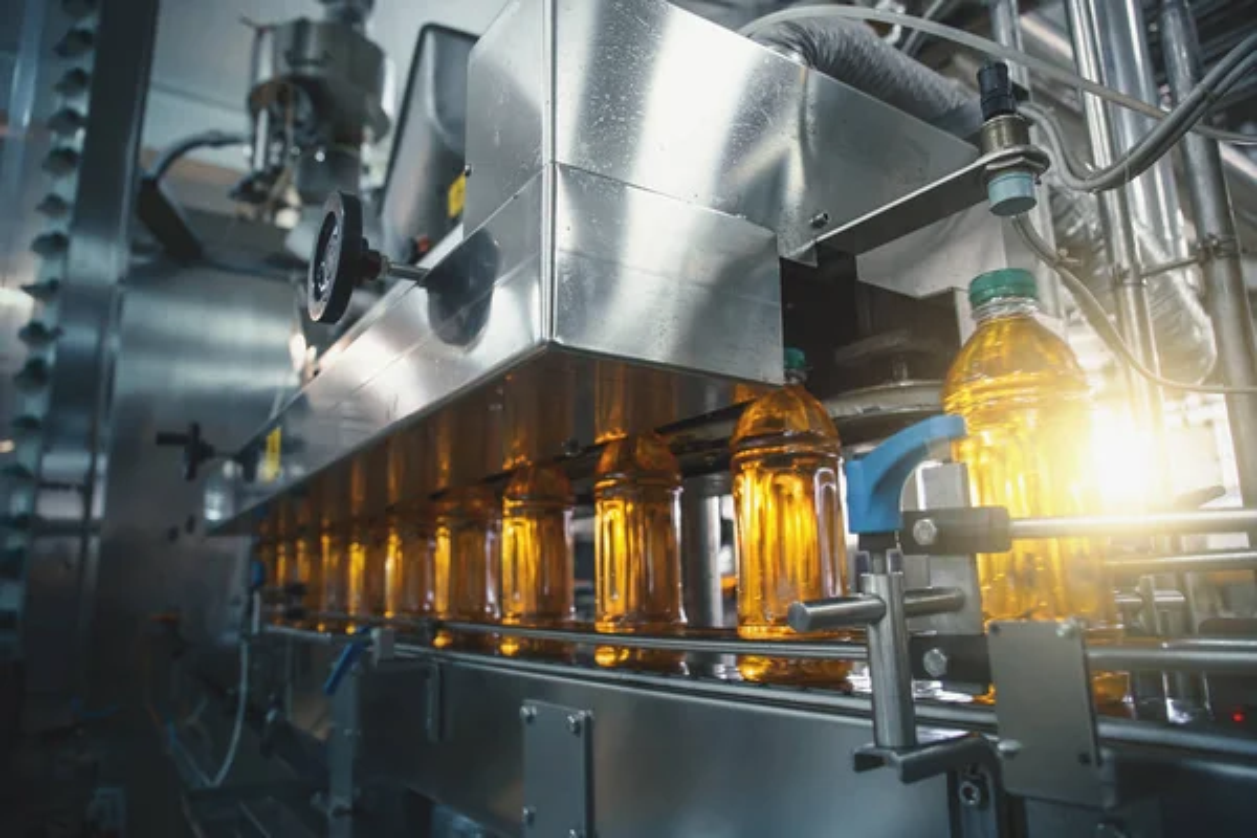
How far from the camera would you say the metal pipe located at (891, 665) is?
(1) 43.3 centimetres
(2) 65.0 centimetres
1

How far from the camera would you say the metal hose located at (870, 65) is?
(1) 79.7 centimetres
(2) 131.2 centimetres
1

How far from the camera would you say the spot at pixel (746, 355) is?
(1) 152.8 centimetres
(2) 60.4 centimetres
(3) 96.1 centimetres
2

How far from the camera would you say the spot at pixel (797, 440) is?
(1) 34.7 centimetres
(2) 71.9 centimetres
2

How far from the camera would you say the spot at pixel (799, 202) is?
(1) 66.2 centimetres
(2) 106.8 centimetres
1

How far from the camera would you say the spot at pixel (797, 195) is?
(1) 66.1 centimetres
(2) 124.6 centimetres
1

